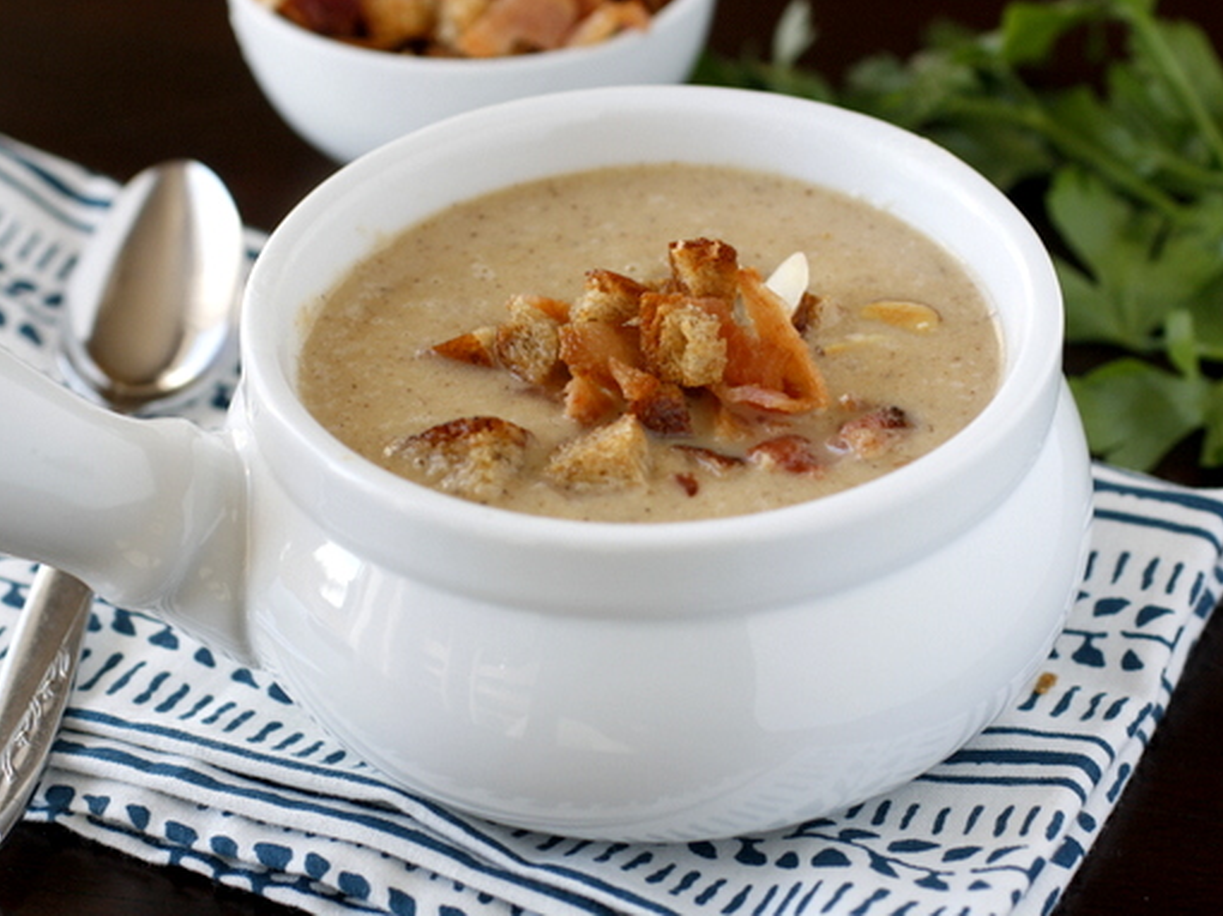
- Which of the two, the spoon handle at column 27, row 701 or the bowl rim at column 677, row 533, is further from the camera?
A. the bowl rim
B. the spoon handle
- B
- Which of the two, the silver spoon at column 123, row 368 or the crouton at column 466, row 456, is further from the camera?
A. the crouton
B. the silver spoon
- B
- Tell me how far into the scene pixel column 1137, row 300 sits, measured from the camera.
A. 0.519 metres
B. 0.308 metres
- A
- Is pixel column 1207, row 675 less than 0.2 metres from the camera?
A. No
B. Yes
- A
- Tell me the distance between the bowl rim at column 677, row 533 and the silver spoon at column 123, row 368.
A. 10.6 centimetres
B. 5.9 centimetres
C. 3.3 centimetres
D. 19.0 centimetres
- D
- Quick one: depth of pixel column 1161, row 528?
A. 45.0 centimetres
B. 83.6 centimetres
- A
